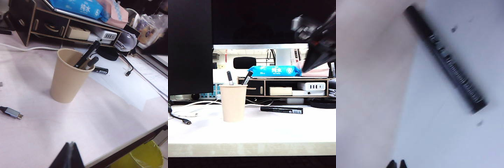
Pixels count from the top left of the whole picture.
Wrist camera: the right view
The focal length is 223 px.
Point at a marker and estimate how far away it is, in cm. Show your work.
Position in the image: (445, 58)
Opposite edges: (409, 7), (481, 109)
Size in the image = sqrt((481 - 409)^2 + (109 - 7)^2) = 125 px
True size: about 13.9 cm
Distance from the camera = focal length * true size / size in the image = 223 * 13.9 / 125 = 24.8 cm
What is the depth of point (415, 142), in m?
0.225
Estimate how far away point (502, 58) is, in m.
0.245
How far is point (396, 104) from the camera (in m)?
0.238
